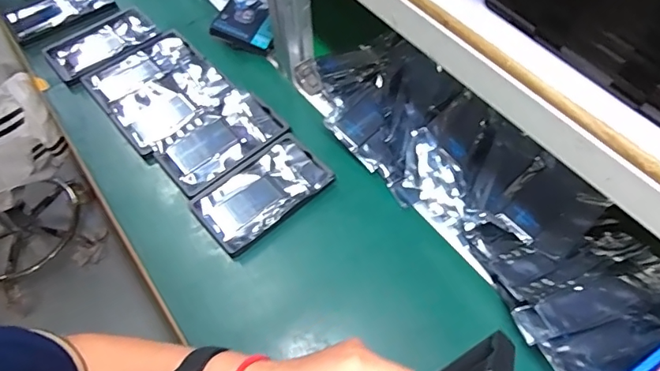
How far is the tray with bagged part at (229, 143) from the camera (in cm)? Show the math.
Edge pixels: (170, 177), (268, 108)
True size ~ 15.8 cm
Size in the image = sqrt((268 - 170)**2 + (177 - 108)**2) = 120 px
Focal length ~ 470 px
Depth = focal length * true size / size in the image = 470 * 15.8 / 120 = 61.9 cm
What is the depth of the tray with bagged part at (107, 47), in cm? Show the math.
Edge pixels: (52, 68), (146, 17)
True size ~ 16.5 cm
Size in the image = sqrt((146 - 52)**2 + (68 - 17)**2) = 107 px
Depth = focal length * true size / size in the image = 470 * 16.5 / 107 = 72.5 cm
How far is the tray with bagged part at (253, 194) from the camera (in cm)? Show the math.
Edge pixels: (209, 234), (313, 154)
True size ~ 16.1 cm
Size in the image = sqrt((313 - 209)**2 + (234 - 154)**2) = 131 px
Depth = focal length * true size / size in the image = 470 * 16.1 / 131 = 57.8 cm
